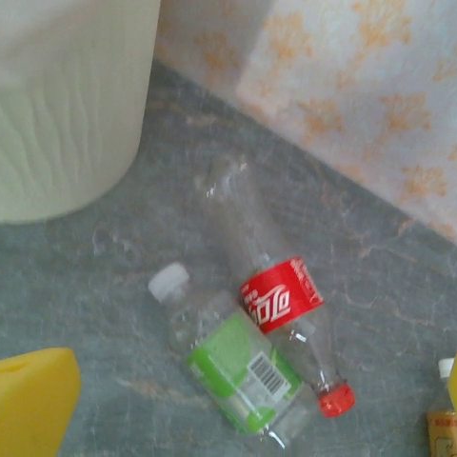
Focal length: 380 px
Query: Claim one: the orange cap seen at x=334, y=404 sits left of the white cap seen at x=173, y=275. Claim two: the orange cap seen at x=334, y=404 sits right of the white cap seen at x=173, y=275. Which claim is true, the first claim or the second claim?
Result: the second claim
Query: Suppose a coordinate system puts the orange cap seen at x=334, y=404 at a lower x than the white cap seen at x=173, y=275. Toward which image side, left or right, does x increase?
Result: left
